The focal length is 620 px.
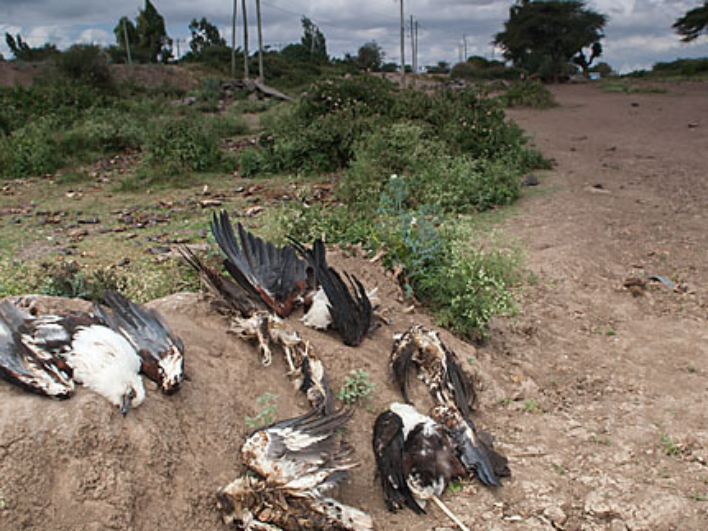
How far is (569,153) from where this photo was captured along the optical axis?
39.2ft

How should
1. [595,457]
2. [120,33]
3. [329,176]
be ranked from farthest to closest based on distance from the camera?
[120,33], [329,176], [595,457]

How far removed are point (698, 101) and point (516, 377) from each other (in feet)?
65.2

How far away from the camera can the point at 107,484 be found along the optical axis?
2133 mm

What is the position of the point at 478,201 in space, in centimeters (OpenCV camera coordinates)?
(161, -82, 796)

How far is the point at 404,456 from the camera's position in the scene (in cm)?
278

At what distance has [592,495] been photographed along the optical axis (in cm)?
283

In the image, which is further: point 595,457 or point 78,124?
point 78,124

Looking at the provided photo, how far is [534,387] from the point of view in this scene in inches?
154

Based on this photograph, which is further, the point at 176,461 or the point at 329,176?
the point at 329,176

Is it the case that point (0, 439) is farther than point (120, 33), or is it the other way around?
point (120, 33)

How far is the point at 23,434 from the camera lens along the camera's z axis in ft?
6.90

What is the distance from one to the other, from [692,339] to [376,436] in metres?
2.90

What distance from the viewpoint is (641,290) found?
5354 millimetres

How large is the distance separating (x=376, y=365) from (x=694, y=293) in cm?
347

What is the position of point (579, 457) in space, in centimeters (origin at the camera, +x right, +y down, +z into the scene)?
(116, 99, 315)

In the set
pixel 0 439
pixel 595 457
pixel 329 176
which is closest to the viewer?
pixel 0 439

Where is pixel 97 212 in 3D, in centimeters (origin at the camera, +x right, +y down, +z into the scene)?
(-321, -66, 797)

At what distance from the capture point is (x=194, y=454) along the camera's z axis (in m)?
2.43

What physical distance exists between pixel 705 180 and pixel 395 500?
8.53 m

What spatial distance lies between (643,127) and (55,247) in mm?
13913

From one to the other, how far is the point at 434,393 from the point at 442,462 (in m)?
0.51

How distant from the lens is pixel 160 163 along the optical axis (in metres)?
9.95
